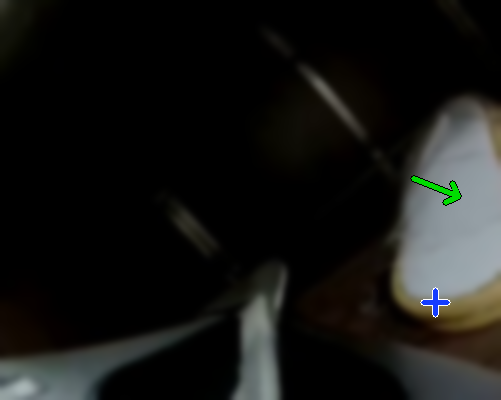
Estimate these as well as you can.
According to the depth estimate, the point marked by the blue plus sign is 3.1in from the camera.
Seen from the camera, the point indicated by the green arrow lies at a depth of 4.2in.
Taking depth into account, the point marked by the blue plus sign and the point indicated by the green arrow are 2.7in apart.
